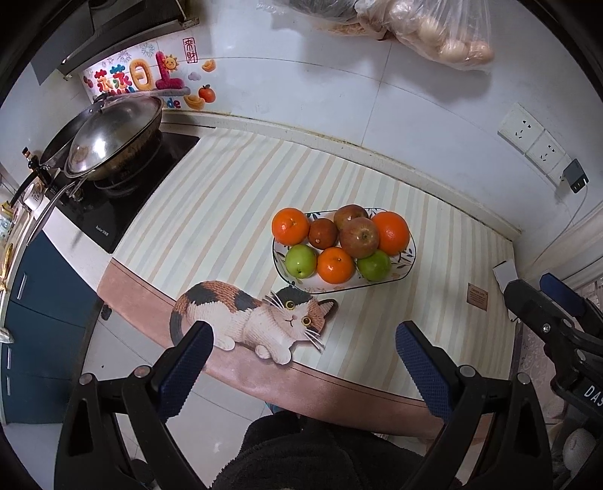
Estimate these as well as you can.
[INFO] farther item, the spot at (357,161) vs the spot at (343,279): the spot at (357,161)
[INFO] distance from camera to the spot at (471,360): 359 mm
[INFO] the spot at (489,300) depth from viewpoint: 416 mm
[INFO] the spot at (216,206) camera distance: 467 mm
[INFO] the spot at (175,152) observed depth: 534 mm
